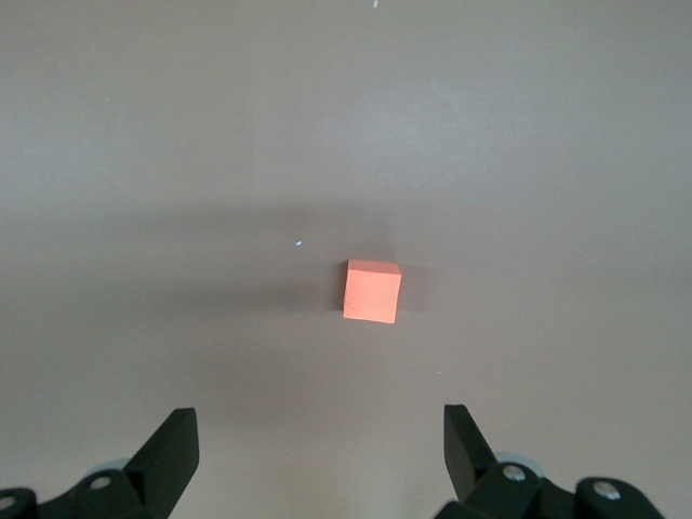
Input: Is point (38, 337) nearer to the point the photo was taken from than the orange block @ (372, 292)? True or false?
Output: false
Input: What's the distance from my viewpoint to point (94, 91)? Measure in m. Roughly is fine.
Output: 0.51 meters
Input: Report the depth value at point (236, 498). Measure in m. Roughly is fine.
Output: 0.64 meters
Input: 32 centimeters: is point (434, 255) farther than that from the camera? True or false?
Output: true
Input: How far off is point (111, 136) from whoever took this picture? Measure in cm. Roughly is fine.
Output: 52 centimeters
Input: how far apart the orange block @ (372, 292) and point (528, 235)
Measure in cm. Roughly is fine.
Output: 22 centimeters
